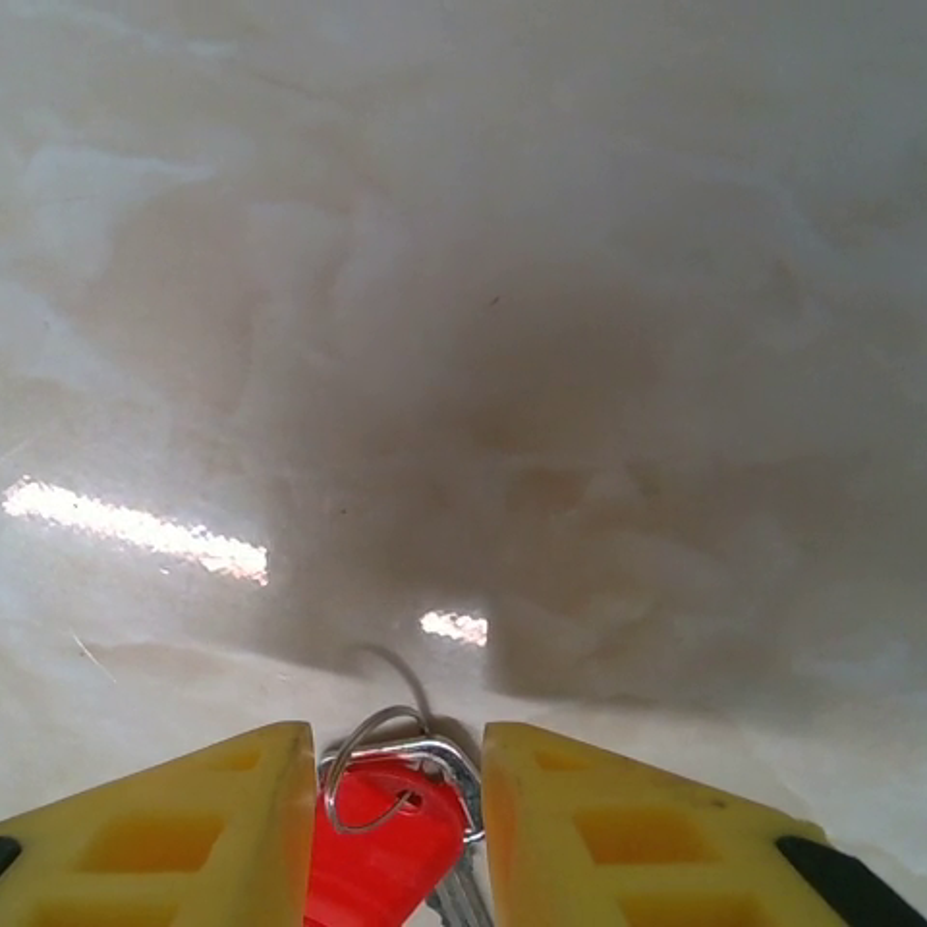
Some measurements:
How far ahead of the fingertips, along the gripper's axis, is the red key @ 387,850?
Something like 5 mm.
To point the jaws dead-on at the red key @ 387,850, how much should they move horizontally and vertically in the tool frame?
2 mm left and 24 mm down, then it's aligned.
